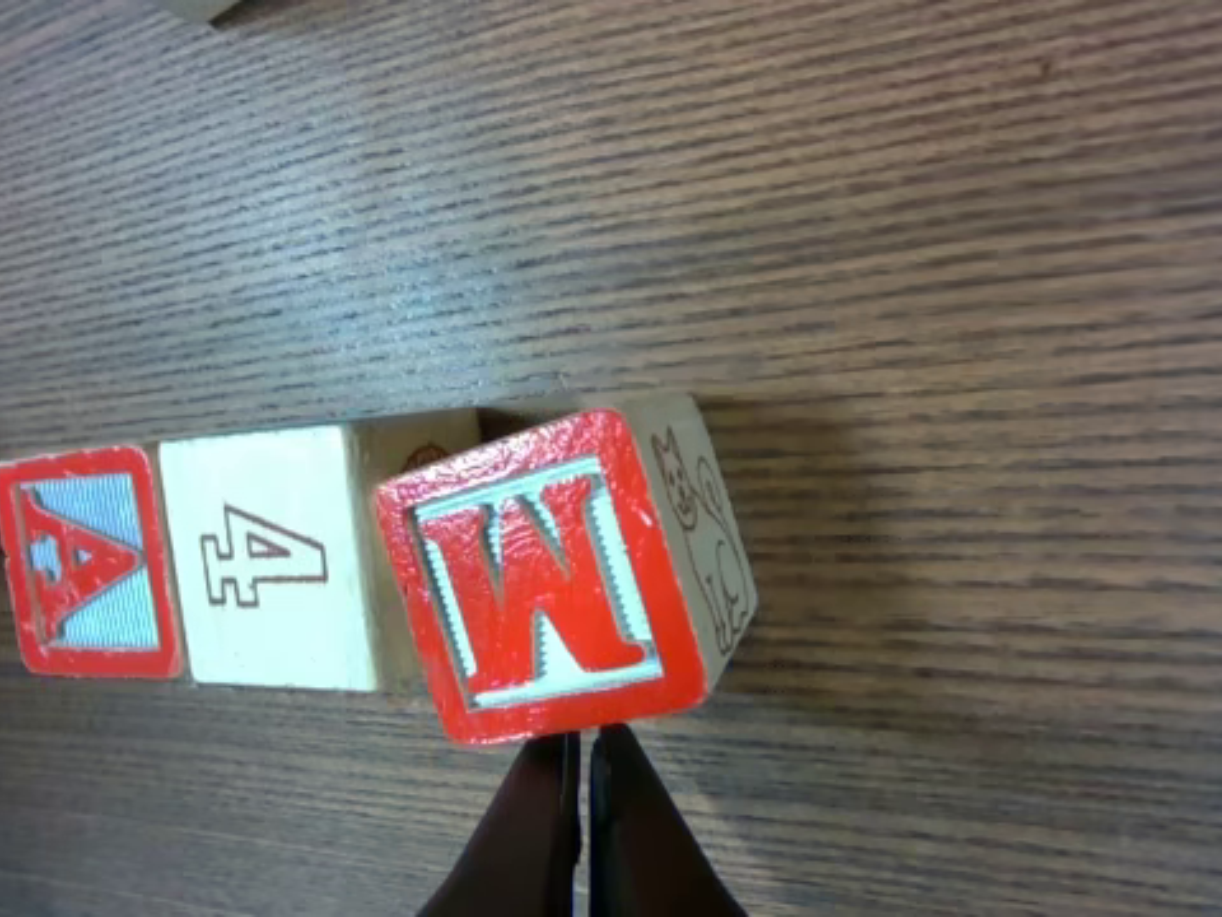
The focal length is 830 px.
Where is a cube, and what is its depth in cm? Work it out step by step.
Position in the image: (558, 536)
Edges: (528, 430), (618, 720)
Size in the image = sqrt((618 - 528)^2 + (720 - 430)^2) = 304 px
Actual size ≈ 2.9 cm
Distance from the camera = focal length * actual size / size in the image = 830 * 2.9 / 304 = 7.9 cm
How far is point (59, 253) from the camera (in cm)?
14.1
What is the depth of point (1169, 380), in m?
0.086
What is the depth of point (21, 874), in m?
0.165
